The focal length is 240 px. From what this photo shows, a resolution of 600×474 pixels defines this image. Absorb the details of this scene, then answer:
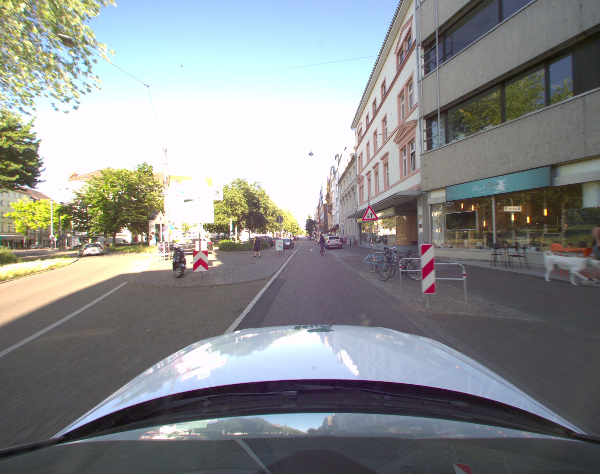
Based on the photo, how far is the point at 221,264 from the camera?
45.3ft

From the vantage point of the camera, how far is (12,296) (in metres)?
7.33

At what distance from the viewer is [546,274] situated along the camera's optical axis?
624 cm

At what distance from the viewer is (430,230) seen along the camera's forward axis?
12402 millimetres

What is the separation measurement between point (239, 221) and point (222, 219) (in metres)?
5.42

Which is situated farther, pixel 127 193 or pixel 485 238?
pixel 127 193

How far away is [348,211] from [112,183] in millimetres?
37539

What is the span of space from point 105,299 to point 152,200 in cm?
3372

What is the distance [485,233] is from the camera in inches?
455

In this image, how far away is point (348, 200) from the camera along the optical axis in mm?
37583

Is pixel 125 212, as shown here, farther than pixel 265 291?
Yes

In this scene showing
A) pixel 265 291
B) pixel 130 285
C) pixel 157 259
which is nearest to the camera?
pixel 265 291

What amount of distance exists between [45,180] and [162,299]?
47.3 metres

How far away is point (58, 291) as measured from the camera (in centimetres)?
770

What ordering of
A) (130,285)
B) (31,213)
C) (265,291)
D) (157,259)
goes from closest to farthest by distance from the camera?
(265,291), (130,285), (157,259), (31,213)

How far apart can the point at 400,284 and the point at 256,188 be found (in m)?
37.5

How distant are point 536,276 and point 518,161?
473cm

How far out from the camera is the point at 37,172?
36.9m

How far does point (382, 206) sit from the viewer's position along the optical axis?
18439mm

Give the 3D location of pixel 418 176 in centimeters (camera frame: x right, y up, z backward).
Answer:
(705, 358, -1381)

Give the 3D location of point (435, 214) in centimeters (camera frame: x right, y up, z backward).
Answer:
(738, 120, -1257)

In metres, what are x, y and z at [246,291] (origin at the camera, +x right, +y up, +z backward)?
(-1.51, -1.53, -6.92)

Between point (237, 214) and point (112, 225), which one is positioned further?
point (112, 225)
